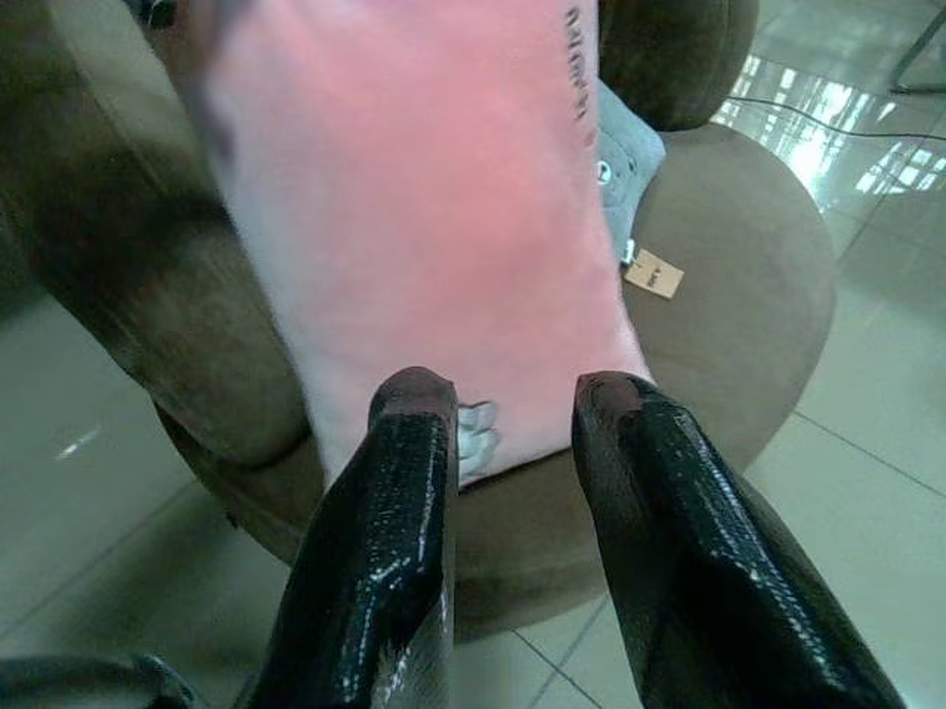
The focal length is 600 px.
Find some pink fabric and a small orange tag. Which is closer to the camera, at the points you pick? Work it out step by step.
Pink fabric: pixel (405, 170), depth ~ 31.0 cm
Small orange tag: pixel (652, 273), depth ~ 55.6 cm
Compare the depths: 31.0 < 55.6
Answer: pink fabric
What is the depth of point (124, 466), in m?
0.877
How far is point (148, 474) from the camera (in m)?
0.874
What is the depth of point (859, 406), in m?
0.923
